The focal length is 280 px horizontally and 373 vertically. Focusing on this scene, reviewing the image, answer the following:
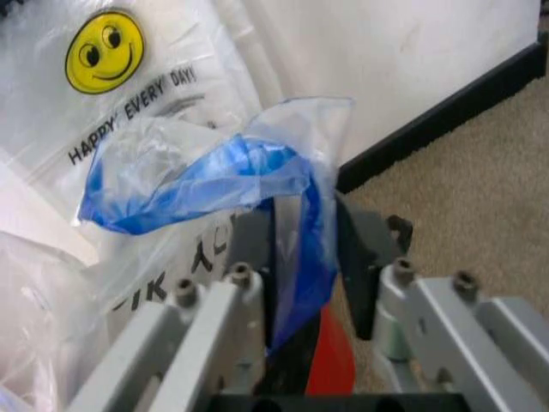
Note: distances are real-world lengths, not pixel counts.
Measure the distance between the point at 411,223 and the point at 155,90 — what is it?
1.295 ft

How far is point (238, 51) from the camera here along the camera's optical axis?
0.276 m

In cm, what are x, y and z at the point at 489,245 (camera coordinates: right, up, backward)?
(28.3, -3.6, -35.7)

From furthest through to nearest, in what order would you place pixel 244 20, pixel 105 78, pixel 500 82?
pixel 500 82 > pixel 105 78 > pixel 244 20

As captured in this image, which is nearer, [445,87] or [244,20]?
[244,20]

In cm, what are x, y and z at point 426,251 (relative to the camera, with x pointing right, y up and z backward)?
(22.3, -4.8, -39.8)

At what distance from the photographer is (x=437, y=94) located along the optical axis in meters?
0.436

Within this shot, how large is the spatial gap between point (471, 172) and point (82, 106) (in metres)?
0.547

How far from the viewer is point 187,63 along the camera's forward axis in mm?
309

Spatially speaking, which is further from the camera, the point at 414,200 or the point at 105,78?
the point at 414,200

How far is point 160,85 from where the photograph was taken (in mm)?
355

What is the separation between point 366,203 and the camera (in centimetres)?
48.4

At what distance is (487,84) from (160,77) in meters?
0.481

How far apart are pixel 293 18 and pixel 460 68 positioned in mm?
263

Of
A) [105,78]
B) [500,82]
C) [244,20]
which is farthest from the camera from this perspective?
[500,82]

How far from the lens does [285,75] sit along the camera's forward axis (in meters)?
0.398

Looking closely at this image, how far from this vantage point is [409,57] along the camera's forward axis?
400mm

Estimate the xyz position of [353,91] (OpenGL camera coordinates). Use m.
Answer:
(0.125, 0.132, -0.420)

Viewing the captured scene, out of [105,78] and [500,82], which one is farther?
[500,82]

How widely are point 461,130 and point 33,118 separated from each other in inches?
24.10

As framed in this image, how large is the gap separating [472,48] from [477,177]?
0.141m

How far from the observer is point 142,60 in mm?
338

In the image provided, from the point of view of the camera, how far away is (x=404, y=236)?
0.421 meters
